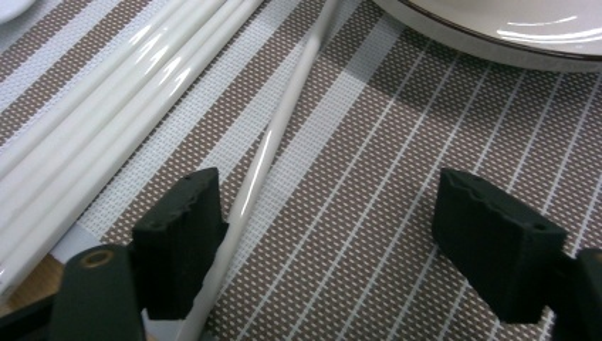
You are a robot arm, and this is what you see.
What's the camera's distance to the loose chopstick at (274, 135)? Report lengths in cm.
approx. 11.3 centimetres
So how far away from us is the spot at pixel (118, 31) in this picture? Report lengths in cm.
approx. 13.1 centimetres
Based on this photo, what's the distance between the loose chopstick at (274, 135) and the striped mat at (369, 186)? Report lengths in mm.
approx. 39 millimetres
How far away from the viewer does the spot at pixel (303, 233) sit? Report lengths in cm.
approx. 10.3 centimetres
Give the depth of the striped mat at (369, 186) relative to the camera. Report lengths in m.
approx. 0.108 metres
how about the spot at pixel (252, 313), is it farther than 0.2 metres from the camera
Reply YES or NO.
NO
